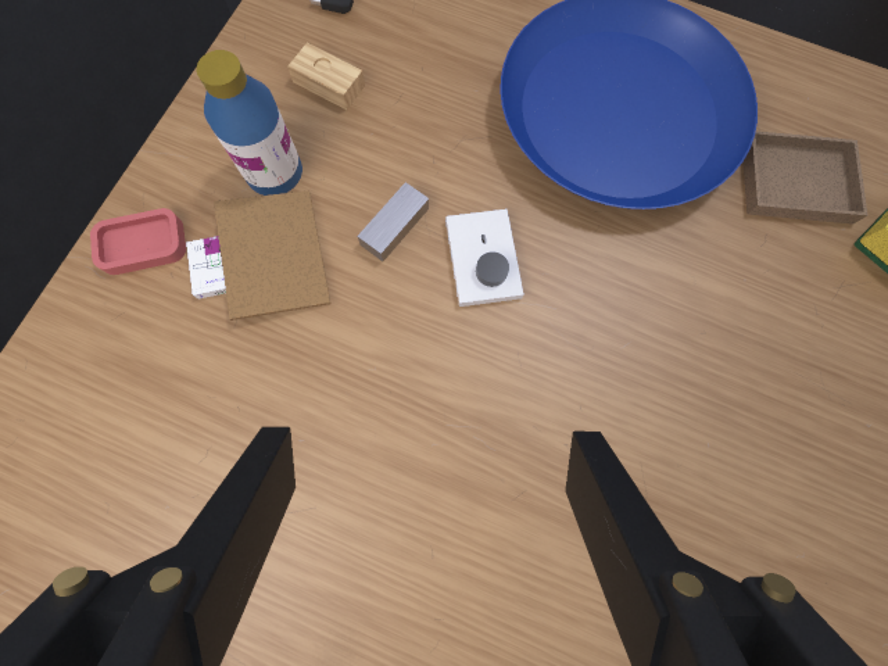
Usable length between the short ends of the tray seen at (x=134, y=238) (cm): 6.2cm
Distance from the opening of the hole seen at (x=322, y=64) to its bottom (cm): 0.3cm
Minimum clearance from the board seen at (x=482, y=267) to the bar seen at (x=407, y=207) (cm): 2.0cm
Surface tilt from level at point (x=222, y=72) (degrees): 0 deg
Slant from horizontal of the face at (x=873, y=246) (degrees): 88 deg
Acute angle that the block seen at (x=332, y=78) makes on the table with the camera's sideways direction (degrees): 30 deg
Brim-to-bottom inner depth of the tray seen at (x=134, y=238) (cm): 0.8cm
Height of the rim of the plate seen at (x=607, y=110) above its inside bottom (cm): 2.4cm
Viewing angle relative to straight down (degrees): 15 deg
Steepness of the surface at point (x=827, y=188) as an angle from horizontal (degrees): 0 deg
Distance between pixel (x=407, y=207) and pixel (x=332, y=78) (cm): 15.2cm
